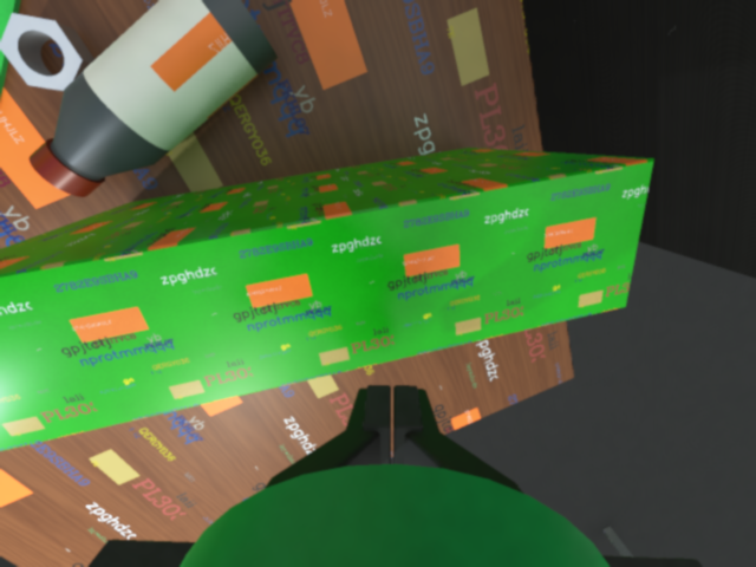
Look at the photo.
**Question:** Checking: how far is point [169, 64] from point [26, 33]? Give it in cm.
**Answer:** 8.5 cm

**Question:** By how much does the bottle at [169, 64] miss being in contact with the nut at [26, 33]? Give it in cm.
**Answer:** 0.6 cm

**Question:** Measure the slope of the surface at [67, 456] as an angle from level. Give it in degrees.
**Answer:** 0°

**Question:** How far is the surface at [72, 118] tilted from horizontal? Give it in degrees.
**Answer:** 30°

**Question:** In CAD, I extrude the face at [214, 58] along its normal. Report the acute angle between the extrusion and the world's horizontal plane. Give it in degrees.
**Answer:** 61°

